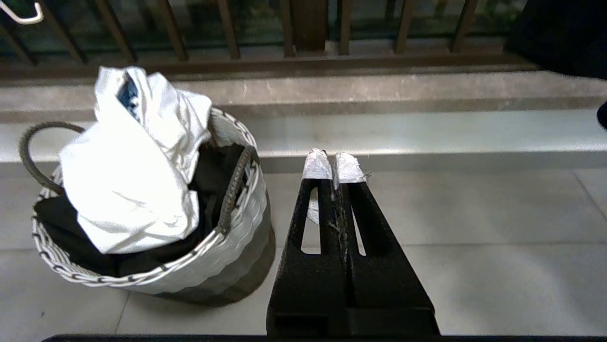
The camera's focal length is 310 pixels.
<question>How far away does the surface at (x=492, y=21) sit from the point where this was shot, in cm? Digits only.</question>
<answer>64.6</answer>
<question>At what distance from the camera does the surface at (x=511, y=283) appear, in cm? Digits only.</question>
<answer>68.3</answer>
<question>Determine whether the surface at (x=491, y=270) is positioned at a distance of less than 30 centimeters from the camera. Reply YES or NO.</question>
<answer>NO.</answer>
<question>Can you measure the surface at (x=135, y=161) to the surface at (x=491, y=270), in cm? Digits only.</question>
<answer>75.1</answer>
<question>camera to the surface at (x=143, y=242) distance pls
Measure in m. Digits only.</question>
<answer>0.442</answer>
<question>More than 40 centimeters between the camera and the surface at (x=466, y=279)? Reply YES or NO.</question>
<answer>YES.</answer>
